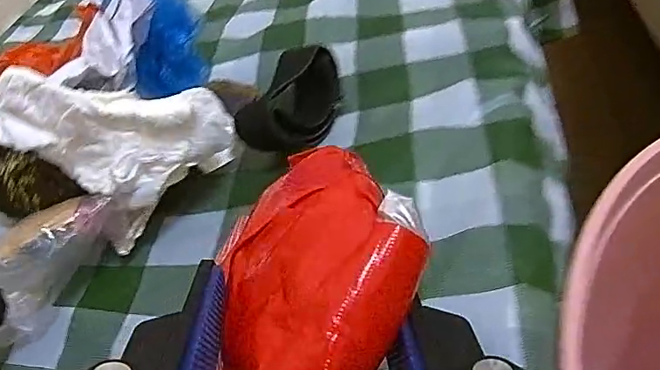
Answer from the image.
required jaw opening for the black wad:
37mm
the crumpled red plastic bag at column 318, row 271 / the black wad at column 296, row 96 distance:
159mm
the crumpled red plastic bag observed depth:
99mm
